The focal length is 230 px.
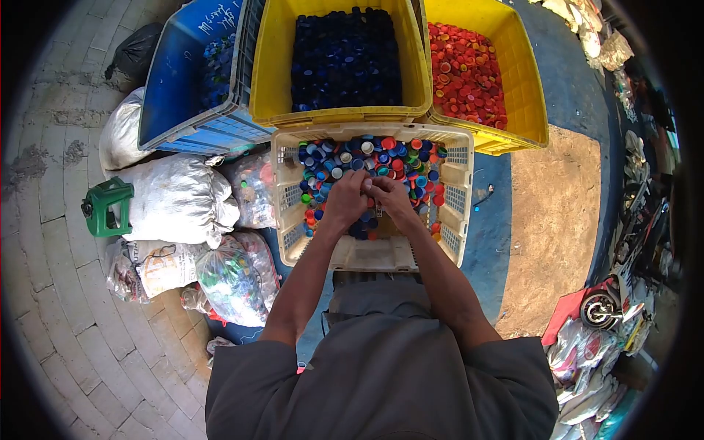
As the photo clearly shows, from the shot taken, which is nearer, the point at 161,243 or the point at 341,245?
the point at 341,245

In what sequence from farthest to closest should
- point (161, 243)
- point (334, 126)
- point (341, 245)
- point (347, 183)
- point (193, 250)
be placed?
point (193, 250), point (161, 243), point (341, 245), point (334, 126), point (347, 183)

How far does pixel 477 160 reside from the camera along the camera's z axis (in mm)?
1200

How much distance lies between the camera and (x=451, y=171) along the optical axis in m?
0.529

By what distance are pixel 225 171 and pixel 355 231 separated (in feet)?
2.731

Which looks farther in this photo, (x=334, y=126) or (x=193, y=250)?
(x=193, y=250)

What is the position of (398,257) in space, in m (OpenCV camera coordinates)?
(0.142, 0.094, 0.577)

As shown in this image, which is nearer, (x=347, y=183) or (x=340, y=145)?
(x=347, y=183)

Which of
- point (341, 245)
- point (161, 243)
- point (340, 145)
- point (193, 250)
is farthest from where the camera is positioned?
point (193, 250)

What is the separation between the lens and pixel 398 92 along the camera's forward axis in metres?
0.655

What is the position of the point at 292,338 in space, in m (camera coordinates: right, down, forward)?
(-0.087, 0.196, 0.333)

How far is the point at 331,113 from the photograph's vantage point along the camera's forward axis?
0.447m

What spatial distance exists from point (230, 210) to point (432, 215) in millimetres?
920

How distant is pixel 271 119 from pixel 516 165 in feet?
4.937

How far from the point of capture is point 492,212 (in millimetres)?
1224

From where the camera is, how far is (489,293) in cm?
127.4

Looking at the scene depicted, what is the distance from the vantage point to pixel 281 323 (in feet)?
1.112

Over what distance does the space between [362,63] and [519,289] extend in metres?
1.757

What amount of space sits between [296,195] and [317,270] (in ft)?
1.035

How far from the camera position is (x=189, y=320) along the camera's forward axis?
1.377m

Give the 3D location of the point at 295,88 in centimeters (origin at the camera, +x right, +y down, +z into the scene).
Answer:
(-16.9, -46.3, 67.1)

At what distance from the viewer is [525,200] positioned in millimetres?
1190

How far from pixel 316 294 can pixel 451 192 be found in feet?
1.446
